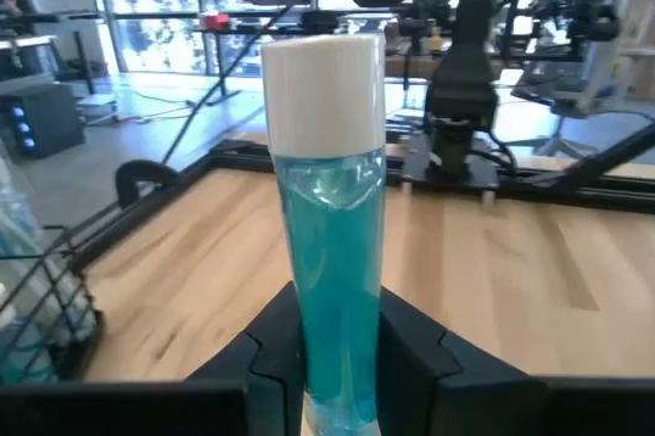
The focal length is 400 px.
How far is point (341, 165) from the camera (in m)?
0.07
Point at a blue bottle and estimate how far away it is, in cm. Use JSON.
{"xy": [322, 70], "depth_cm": 6.3}
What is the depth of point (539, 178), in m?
0.52
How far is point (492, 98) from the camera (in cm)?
47.6
